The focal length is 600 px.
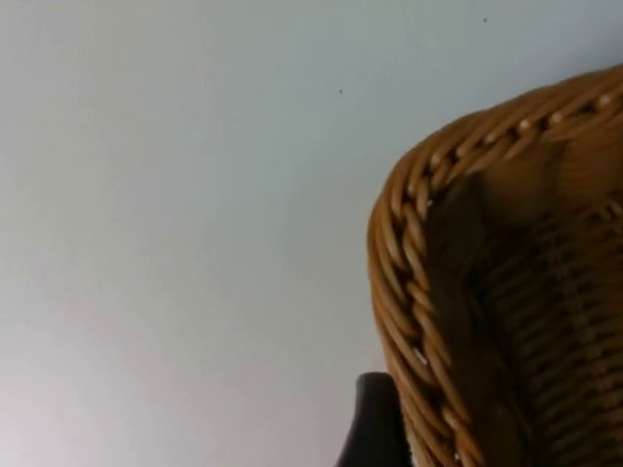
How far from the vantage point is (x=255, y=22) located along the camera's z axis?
9.00 inches

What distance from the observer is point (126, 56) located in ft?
0.77

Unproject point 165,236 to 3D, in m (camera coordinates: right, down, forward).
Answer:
(-0.056, -0.003, 0.226)

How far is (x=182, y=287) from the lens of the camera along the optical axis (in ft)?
0.73

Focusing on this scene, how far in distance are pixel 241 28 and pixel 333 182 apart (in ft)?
0.23

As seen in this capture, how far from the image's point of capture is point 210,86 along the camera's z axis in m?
0.23

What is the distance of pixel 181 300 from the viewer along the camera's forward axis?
0.22 m

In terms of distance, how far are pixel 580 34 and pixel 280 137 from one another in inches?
4.39

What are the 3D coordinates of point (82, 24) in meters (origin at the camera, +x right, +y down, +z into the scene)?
(-0.092, -0.086, 0.237)

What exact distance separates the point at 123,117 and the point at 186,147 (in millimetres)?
28

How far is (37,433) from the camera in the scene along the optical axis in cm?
23.2

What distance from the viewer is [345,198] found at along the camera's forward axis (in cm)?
21.9

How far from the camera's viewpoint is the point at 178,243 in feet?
0.74

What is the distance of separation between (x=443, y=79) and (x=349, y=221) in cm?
6.1

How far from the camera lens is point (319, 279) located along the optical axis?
0.714 feet

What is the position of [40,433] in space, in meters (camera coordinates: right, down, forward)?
(-0.106, 0.073, 0.232)

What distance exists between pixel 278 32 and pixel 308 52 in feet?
0.04

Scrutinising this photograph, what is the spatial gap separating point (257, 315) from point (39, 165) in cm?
10.4
